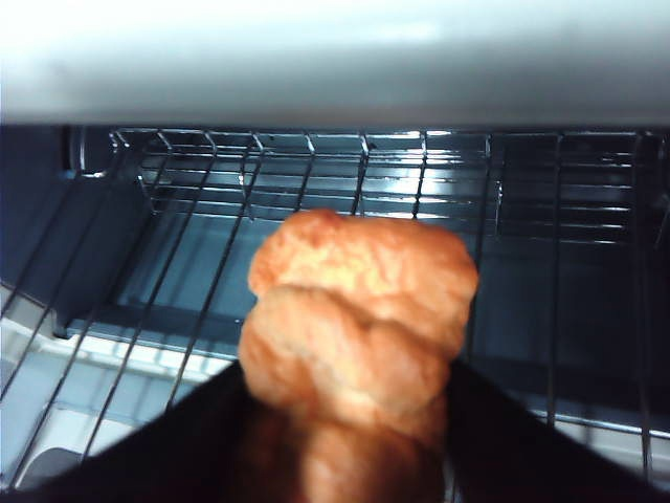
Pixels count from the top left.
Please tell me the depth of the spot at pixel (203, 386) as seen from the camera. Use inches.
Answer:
4.0 inches
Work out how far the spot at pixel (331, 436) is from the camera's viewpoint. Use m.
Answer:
0.087 meters
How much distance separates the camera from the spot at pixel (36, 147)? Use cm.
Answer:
20.2 centimeters
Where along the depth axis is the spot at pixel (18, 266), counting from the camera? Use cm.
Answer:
19.8 centimeters
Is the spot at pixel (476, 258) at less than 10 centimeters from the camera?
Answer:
no
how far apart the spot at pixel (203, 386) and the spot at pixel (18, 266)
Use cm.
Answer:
14.5 centimeters
